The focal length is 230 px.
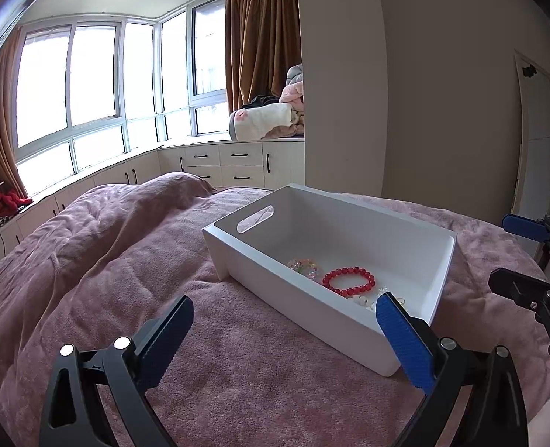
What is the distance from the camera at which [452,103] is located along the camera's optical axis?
708mm

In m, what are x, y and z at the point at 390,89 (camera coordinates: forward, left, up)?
(0.783, -0.503, 0.601)

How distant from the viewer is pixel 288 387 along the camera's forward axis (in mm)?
185

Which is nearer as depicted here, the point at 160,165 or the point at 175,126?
the point at 160,165

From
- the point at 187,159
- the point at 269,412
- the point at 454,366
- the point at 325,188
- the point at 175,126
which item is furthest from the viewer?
the point at 175,126

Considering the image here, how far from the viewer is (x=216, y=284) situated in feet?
1.114

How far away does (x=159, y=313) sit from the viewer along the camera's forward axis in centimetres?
27.9

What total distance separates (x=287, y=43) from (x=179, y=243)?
1874mm

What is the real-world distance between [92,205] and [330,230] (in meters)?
0.864

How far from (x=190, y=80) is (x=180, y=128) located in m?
0.615

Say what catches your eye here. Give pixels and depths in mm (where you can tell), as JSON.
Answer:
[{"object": "wall", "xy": [446, 107], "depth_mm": 731}, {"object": "multicolour bracelet", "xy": [304, 267]}, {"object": "red bracelet", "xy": [349, 282]}]

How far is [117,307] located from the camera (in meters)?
0.265

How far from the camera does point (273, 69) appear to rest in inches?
61.05

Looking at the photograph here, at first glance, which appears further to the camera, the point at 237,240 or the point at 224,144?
the point at 224,144

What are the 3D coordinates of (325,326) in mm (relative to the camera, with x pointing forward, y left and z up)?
(210, -51, -105)

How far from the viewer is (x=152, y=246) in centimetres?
38.9

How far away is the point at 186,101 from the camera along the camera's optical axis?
86.21 inches

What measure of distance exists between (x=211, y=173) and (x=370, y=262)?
1596 mm
